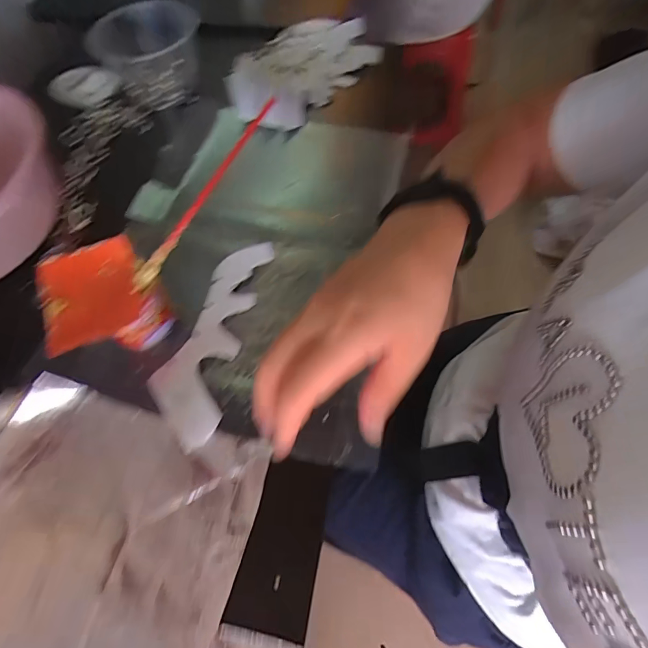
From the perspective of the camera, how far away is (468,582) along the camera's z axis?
380mm

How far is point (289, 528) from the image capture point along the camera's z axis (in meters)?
0.373

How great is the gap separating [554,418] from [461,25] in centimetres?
139.5

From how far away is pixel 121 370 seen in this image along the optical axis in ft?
1.273

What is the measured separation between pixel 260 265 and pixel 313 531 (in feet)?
0.915

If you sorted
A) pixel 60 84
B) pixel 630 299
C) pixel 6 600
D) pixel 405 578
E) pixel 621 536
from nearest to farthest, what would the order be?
pixel 621 536
pixel 630 299
pixel 6 600
pixel 405 578
pixel 60 84

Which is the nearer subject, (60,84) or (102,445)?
(102,445)

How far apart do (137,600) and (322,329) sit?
280mm

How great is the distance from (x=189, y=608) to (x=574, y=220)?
3.914 feet

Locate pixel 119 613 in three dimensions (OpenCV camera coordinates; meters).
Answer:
(-0.158, 0.223, 0.305)

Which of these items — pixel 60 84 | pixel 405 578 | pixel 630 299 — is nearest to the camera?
pixel 630 299

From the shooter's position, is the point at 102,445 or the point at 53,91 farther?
the point at 53,91

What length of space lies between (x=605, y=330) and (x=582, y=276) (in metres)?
0.043

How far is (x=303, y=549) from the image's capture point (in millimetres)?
367

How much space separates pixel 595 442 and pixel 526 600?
0.812 ft

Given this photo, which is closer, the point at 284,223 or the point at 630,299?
the point at 630,299

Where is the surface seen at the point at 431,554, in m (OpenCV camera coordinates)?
(0.108, 0.232, 0.403)

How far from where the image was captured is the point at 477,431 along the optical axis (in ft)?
1.220

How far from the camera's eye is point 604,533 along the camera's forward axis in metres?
0.177

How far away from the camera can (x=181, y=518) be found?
333 millimetres

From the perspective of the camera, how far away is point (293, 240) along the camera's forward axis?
470 mm

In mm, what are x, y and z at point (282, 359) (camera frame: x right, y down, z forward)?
(-23, 19, 212)

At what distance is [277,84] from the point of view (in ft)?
1.848
